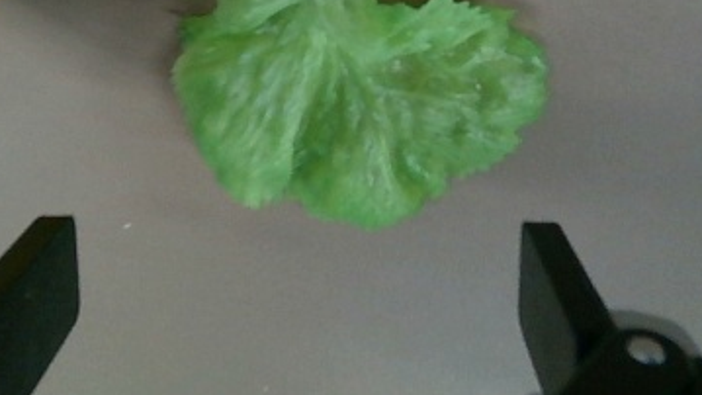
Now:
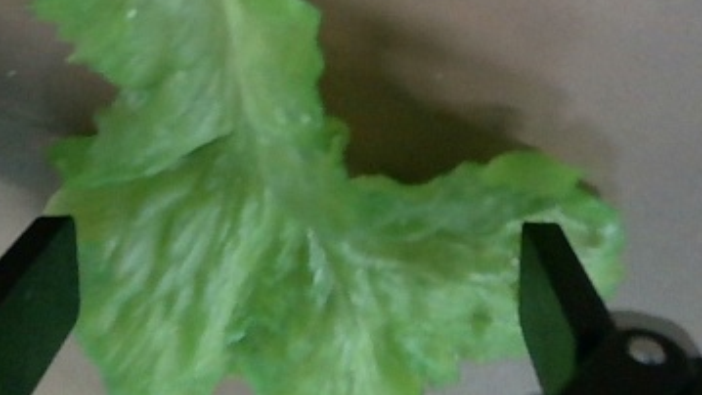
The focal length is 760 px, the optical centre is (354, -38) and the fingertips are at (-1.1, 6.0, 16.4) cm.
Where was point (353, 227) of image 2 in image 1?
[376, 60]
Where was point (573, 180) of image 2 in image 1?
[514, 28]
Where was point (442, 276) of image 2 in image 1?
[434, 97]
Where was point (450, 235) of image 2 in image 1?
[438, 69]
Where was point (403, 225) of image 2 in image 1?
[408, 59]
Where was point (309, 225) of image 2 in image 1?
[346, 68]
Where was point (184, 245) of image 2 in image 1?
[269, 78]
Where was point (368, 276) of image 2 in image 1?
[385, 102]
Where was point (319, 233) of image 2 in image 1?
[352, 73]
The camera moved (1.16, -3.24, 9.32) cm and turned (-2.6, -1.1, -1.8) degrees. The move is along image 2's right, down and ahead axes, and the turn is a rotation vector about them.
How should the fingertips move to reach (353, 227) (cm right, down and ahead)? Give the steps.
Match in image 1: (376, 60)
Lens distortion: small
Corrected for the turn = (376, 60) rotated by (2.6, 1.1, 1.8) degrees = (388, 26)
Shift in y = 26 - 227 = -201 px
Pixels from centre = 26 - (-38) = 64 px
Depth = (focal length * move down - pixels from centre * move ahead) / shift = (760 * (-3.24) - 64 * 9.32) / (-201) = (-2462.4 - 596.48) / (-201) = -3058.88 / (-201) = 15.2 cm
Right of the camera = (x - centre x) * depth / focal length = (353 - 354) * 15.2 / 760 = 0.0 cm
Down from the camera = (y - centre y) * depth / focal length = (227 - (-38)) * 15.2 / 760 = 5.3 cm
Offset = (right, down, depth) - fingertips = (0.0, 5.3, 15.2) - (-1.1, 6.0, 16.4) = (1.1, -0.7, -1.2) cm
Would the fingertips close on that exact spot? yes
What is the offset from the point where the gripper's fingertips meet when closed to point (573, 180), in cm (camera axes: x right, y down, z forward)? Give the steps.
Match in image 1: (514, 28)
Lens distortion: small
Corrected for the turn = (514, 28) rotated by (2.6, 1.1, 1.8) degrees = (527, -1)
Shift in y = -1 - 180 = -181 px
Pixels from centre = -1 - (-38) = 37 px
Depth = (focal length * move down - pixels from centre * move ahead) / shift = (760 * (-3.24) - 37 * 9.32) / (-181) = (-2462.4 - 344.84) / (-181) = -2807.24 / (-181) = 15.5 cm
Right of the camera = (x - centre x) * depth / focal length = (573 - 354) * 15.5 / 760 = 4.5 cm
Down from the camera = (y - centre y) * depth / focal length = (180 - (-38)) * 15.5 / 760 = 4.4 cm
Offset = (right, down, depth) - fingertips = (4.5, 4.4, 15.5) - (-1.1, 6.0, 16.4) = (5.6, -1.6, -0.9) cm
Would the fingertips close on that exact spot? no
